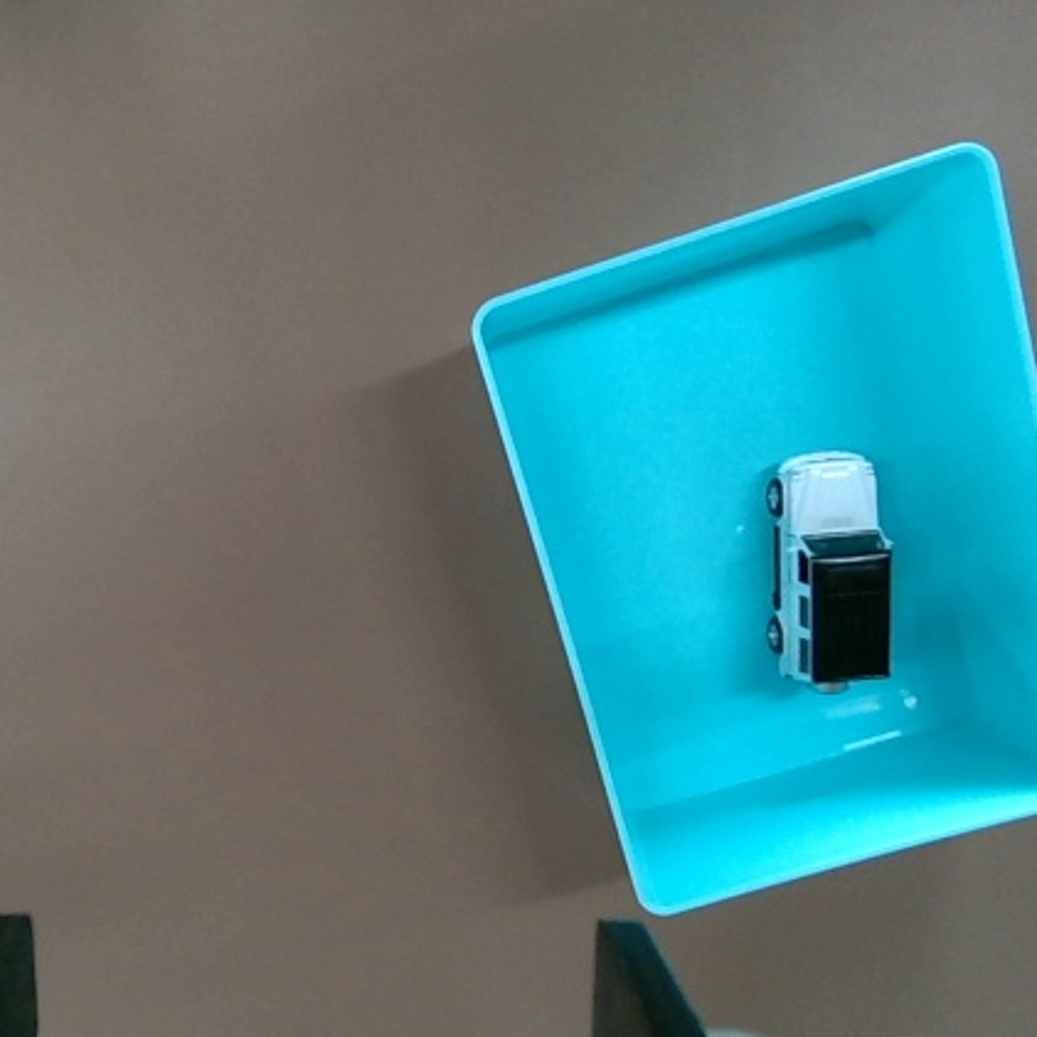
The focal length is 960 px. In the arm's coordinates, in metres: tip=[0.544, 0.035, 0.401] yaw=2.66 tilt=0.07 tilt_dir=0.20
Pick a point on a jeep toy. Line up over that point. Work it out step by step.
Jeep toy: pixel (831, 567)
Where the gripper would land: (401, 584)
Gap right in the image ≈ 0.231 m
Gap up in the image ≈ 0.015 m
Image right, in the arm's axes = (cos(yaw), sin(yaw)) = (cos(2.66), sin(2.66)) = (-0.886, 0.463)
Image up, in the arm's axes = (-sin(yaw), cos(yaw)) = (-0.463, -0.886)
Move = gap right × image right + gap up × image up = 0.231 × (-0.886, 0.463) + 0.015 × (-0.463, -0.886) = (-0.212, 0.094) m
Goal = tip + move = (0.544, 0.035) + (-0.212, 0.094) = (0.332, 0.129) m
Distance to move = √((-0.212)² + 0.094²) = 0.232 m
Lined up before the move (within 0.02 m)? 0.232 ≥ 0.02, so no
